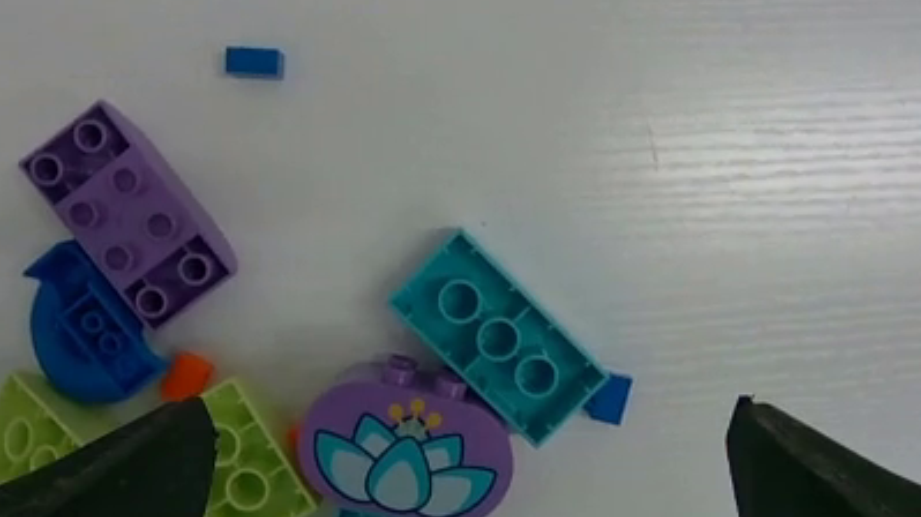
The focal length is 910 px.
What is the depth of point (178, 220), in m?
0.261
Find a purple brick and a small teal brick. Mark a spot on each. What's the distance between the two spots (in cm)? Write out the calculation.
Purple brick: pixel (111, 188), depth ≈ 25.8 cm
Small teal brick: pixel (460, 303), depth ≈ 27.0 cm
Gap in the image plane ≈ 10.4 cm
Depth gap = 27.0 − 25.8 = 1.2 cm
Straight-line distance = √(gap in the image plane² + depth gap²) = √(10.4² + 1.2²) = 10.5 cm
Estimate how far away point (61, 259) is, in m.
0.264
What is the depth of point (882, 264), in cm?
29.1
